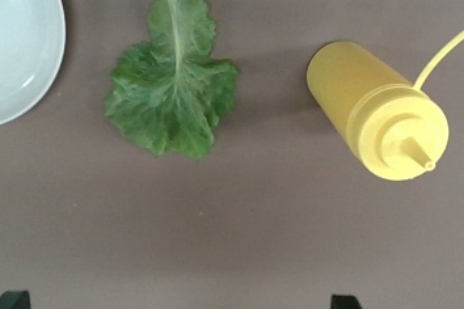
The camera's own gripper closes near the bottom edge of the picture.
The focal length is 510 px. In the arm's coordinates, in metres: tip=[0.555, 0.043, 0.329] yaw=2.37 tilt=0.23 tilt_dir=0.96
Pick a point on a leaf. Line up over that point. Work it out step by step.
Leaf: at (173, 80)
Spot straight below the gripper: (189, 72)
Offset right in the image ≈ -0.014 m
Offset up in the image ≈ -0.007 m
Image right, in the arm's axes = (cos(yaw), sin(yaw)) = (cos(2.37), sin(2.37)) = (-0.717, 0.697)
Image up, in the arm's axes = (-sin(yaw), cos(yaw)) = (-0.697, -0.717)
Move = offset right * image right + offset up * image up = -0.014 * (-0.717, 0.697) + (-0.007) * (-0.697, -0.717) = (0.015, -0.005) m
Goal = tip + move = (0.555, 0.043) + (0.015, -0.005) = (0.570, 0.038) m
Length of the move = sqrt(0.015^2 + (-0.005)^2) = 0.016 m
Lined up already (within 0.02 m)? 0.016 < 0.02, so yes
